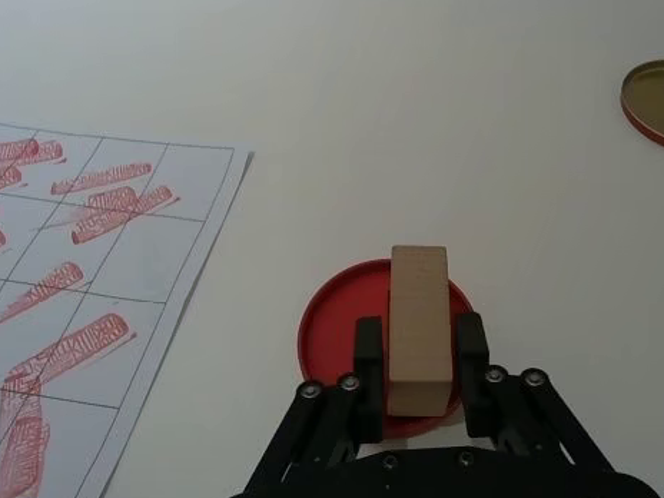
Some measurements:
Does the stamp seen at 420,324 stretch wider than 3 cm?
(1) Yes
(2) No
2
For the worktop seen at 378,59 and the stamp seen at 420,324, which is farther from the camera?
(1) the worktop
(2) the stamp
1
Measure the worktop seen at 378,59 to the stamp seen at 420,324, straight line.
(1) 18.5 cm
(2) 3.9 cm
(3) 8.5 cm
1
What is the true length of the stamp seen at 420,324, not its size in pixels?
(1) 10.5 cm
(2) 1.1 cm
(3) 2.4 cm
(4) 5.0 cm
4
